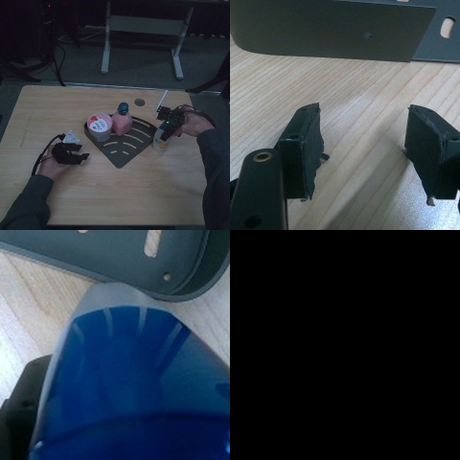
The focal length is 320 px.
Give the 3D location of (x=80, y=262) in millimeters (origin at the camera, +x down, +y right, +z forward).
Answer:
(-47, -20, 183)

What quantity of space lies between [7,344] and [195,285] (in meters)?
0.110

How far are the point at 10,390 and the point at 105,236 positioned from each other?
0.352 ft

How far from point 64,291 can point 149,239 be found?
5.6 centimetres

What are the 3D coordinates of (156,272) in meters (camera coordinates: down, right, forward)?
(-0.041, 0.023, 0.188)

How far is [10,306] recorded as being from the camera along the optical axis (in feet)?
0.601

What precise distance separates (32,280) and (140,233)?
66 millimetres

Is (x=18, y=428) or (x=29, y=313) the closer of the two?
(x=18, y=428)

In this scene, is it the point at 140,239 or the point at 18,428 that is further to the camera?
the point at 140,239

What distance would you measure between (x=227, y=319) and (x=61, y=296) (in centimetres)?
10.0

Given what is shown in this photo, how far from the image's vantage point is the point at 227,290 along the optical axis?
0.196 meters

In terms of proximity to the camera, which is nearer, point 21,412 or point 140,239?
point 21,412

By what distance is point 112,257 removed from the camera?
0.605 feet

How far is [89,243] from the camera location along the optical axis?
182mm

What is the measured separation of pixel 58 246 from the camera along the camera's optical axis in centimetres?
18.0

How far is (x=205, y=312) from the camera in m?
0.196

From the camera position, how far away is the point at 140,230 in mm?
184

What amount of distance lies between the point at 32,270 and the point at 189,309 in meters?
0.095

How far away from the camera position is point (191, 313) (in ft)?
0.642

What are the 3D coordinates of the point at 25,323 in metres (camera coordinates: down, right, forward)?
(-0.013, -0.053, 0.186)

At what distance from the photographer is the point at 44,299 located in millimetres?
185
